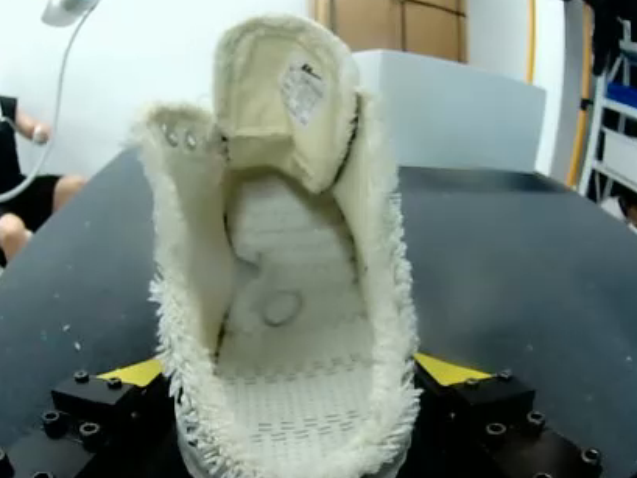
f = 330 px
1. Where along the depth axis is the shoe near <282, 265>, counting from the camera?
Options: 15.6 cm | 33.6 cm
15.6 cm
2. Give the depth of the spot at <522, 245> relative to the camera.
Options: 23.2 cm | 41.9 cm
23.2 cm
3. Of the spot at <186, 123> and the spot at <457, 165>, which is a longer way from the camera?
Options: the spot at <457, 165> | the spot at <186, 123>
the spot at <457, 165>
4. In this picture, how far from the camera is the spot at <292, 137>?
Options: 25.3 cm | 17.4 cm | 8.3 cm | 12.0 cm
17.4 cm
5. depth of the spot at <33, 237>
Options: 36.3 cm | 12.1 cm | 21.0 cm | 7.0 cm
21.0 cm
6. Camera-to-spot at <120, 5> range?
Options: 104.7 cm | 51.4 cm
104.7 cm
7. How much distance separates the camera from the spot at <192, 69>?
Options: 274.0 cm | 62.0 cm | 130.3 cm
130.3 cm
